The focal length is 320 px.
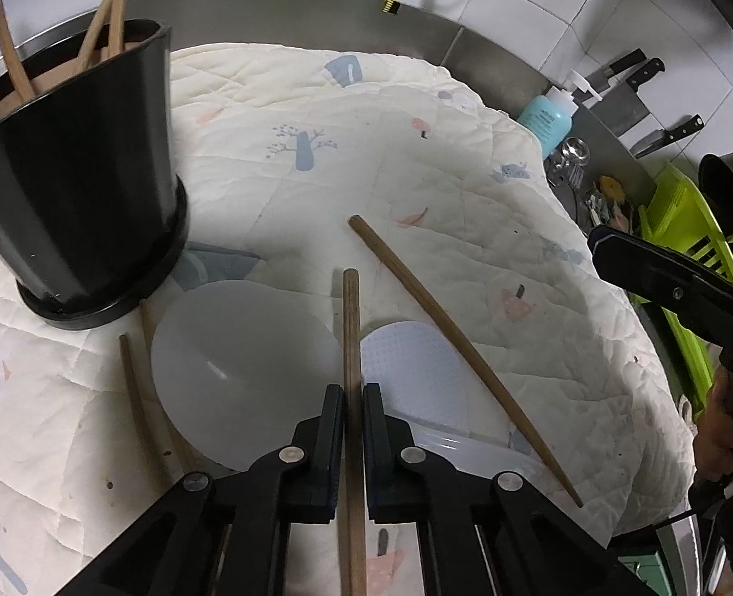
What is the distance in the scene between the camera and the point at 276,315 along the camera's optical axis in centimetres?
12.6

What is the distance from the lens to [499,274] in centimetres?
21.1

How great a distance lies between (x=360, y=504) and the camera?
0.11 meters

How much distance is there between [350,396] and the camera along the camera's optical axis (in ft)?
0.40

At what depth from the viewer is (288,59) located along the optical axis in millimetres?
222

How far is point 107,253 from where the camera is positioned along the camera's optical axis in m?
0.09

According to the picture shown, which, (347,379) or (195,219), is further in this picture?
(195,219)

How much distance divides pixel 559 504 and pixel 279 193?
0.858ft

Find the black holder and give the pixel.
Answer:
(73, 185)

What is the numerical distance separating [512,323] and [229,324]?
6.65 inches

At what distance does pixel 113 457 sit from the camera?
0.281 ft

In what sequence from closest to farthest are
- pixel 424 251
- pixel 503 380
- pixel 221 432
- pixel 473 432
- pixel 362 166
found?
1. pixel 221 432
2. pixel 473 432
3. pixel 503 380
4. pixel 424 251
5. pixel 362 166

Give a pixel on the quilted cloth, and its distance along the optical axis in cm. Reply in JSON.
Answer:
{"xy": [406, 160], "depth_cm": 24.4}

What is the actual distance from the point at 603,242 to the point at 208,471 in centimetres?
17.8

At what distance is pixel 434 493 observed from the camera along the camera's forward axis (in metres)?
0.06

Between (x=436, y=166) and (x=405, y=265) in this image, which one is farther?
(x=436, y=166)

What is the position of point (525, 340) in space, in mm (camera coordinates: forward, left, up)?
(189, -105, -27)

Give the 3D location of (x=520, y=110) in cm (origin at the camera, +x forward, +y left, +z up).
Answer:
(38.5, -24.1, 29.3)

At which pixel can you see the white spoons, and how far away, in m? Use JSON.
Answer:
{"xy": [248, 365], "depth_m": 0.112}

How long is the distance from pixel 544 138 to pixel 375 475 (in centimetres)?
45.5
